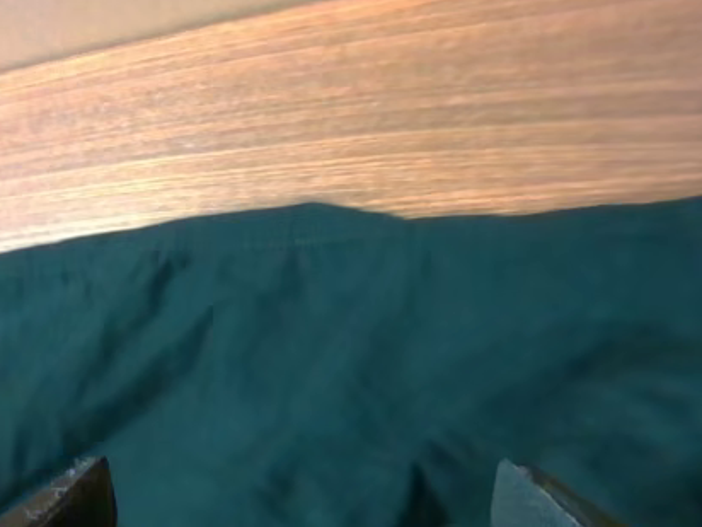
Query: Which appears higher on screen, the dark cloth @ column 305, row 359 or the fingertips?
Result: The dark cloth @ column 305, row 359.
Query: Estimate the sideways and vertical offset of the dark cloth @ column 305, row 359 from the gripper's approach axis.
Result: Left by 6 millimetres / down by 67 millimetres.
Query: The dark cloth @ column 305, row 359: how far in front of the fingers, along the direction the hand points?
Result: 147 millimetres.
